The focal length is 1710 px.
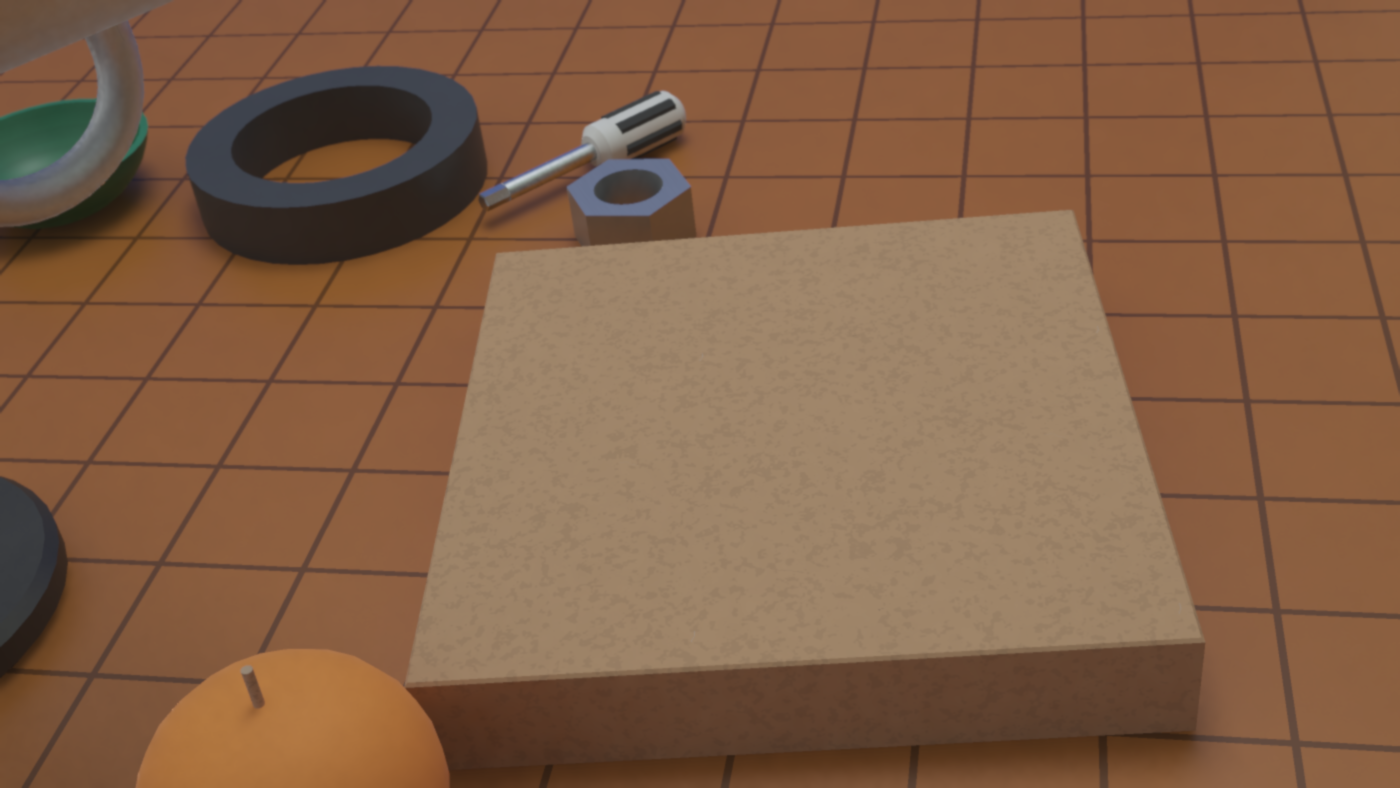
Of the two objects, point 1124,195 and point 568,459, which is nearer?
point 568,459

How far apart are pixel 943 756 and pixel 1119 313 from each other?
0.627 feet

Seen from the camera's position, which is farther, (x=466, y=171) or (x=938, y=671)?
(x=466, y=171)

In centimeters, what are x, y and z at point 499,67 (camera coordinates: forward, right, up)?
(72.8, -8.6, 13.9)

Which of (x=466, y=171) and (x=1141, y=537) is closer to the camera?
(x=1141, y=537)

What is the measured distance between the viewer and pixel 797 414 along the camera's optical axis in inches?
18.26

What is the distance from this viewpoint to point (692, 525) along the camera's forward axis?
0.431 m

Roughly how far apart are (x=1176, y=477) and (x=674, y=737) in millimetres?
165

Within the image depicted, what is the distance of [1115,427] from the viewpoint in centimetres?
44.6

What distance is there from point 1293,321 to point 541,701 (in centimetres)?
27.2

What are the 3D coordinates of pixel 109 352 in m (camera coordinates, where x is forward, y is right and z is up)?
(0.579, -0.201, 0.014)

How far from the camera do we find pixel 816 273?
1.702ft

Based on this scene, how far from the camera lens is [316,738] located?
0.347 metres

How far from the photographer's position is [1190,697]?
1.293 ft

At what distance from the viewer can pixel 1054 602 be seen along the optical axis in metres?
0.397

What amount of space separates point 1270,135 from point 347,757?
1.389ft

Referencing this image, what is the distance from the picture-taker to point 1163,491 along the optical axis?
0.470m

